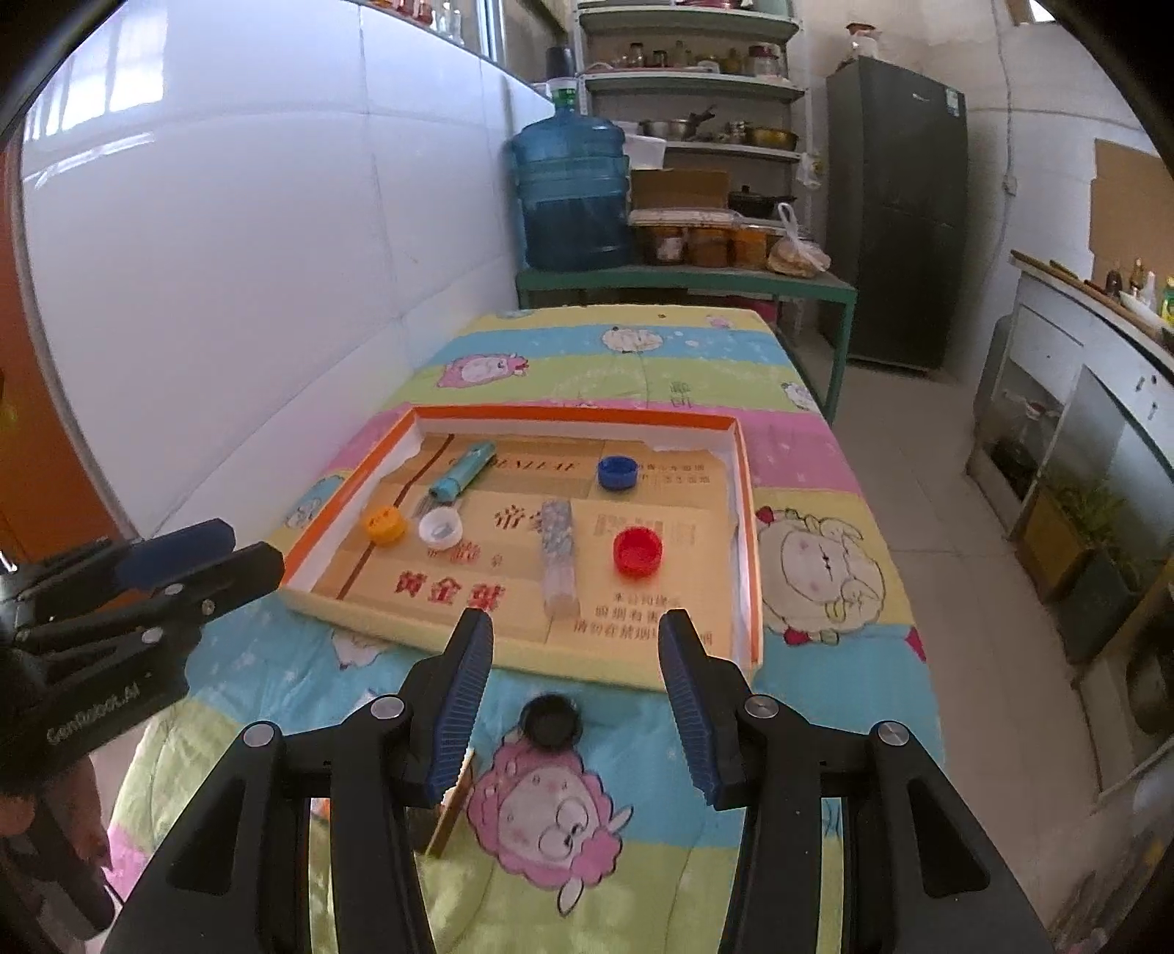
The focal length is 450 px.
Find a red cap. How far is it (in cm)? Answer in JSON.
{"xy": [637, 551], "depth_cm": 28.5}
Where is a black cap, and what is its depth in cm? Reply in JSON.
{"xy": [550, 720], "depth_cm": 20.1}
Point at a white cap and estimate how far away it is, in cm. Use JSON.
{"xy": [442, 527], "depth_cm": 31.3}
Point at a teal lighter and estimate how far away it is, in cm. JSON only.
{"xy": [463, 471], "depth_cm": 34.9}
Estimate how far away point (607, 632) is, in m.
0.247
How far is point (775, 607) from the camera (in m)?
0.249
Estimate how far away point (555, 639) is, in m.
0.246
